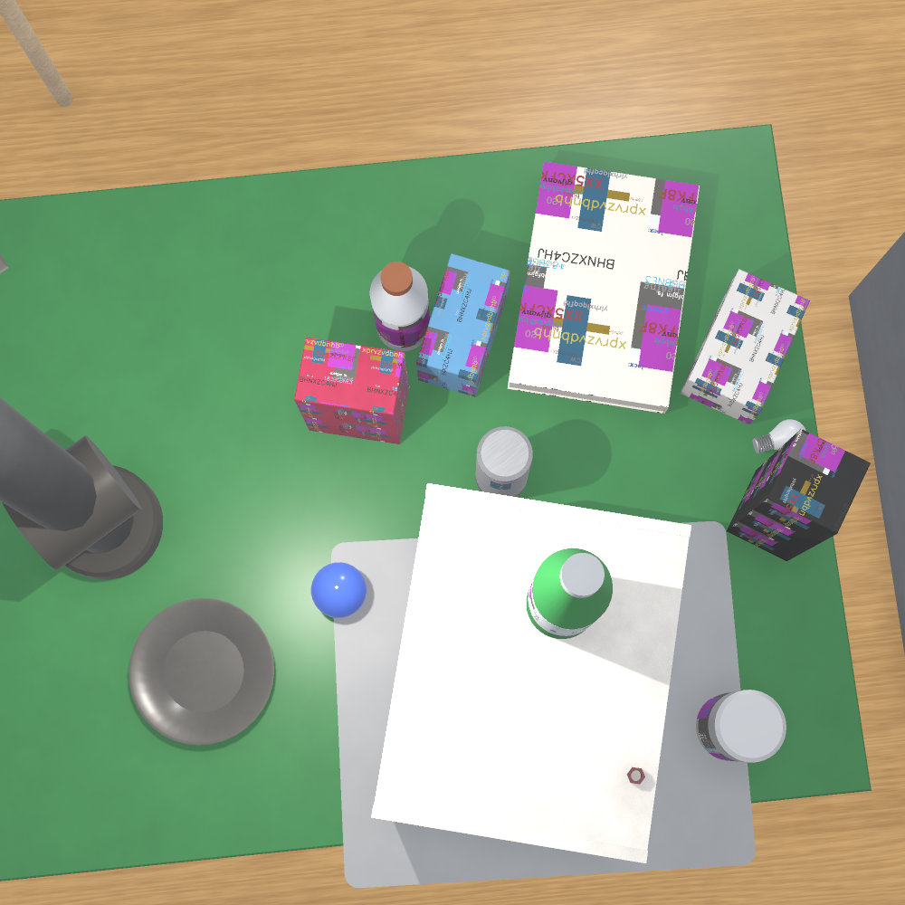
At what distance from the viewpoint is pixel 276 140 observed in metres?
2.45

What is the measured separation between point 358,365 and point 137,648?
1.208ft

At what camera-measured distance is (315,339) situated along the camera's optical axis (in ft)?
4.71

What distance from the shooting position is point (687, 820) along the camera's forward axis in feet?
4.89

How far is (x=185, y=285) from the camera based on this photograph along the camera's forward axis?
1596 mm

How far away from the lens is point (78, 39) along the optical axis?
2.48m

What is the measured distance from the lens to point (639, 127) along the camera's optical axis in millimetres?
2447

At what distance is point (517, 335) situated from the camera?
1.55 metres

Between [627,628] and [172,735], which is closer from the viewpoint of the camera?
[627,628]

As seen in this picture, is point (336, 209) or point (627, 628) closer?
point (627, 628)

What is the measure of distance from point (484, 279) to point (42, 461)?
0.50m

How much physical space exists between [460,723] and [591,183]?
619 millimetres

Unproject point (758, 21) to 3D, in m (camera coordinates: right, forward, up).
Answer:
(0.504, 2.480, 0.709)

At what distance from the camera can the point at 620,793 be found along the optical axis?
4.095 ft

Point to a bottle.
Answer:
(400, 306)

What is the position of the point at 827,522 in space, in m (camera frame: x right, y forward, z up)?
(0.331, 1.330, -0.062)

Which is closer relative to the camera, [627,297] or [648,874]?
[627,297]

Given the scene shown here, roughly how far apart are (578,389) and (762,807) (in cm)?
97.8
